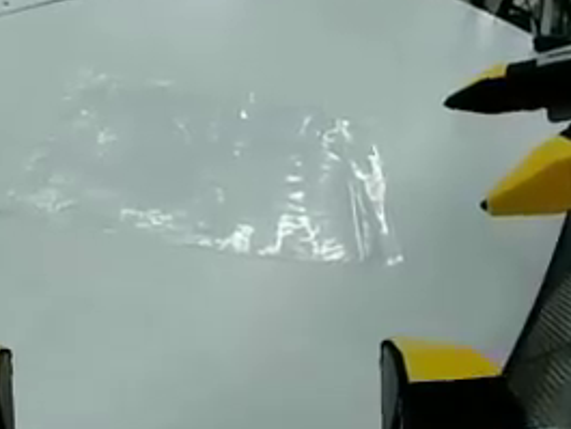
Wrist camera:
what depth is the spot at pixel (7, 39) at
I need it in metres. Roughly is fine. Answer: 0.37
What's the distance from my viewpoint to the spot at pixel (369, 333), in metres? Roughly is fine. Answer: 0.23
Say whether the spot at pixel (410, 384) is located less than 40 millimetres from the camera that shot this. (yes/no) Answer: no
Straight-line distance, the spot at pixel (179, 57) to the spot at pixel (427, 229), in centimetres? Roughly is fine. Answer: 27
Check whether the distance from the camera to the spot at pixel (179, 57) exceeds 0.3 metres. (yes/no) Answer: yes
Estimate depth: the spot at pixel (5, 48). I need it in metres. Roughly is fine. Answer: 0.36
